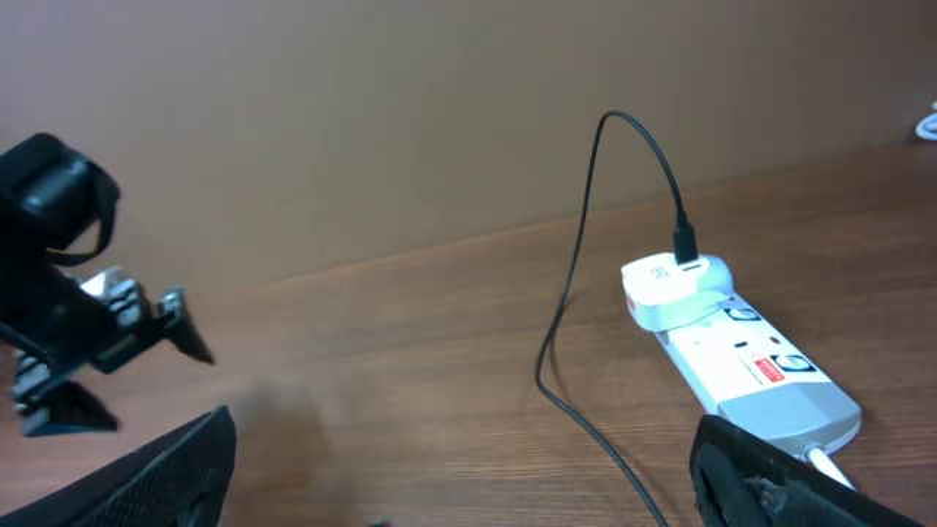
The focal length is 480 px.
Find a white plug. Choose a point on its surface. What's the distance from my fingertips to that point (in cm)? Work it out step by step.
Where the fingertips would meet: pixel (462, 436), depth ~ 9.5 cm
White plug: pixel (675, 292), depth ~ 31.7 cm
Ahead = object depth - fingertip depth = 31.7 - 9.5 = 22.2 cm
Right of the fingertips ~ 14.2 cm
Down from the fingertips ~ -1.5 cm
Distance = sqrt(ahead**2 + right**2 + down**2) = sqrt(22.2**2 + 14.2**2 + (-1.5)**2) = 26.4 cm
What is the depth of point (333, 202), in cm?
67.7
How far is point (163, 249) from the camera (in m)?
0.787
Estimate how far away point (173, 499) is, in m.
0.076
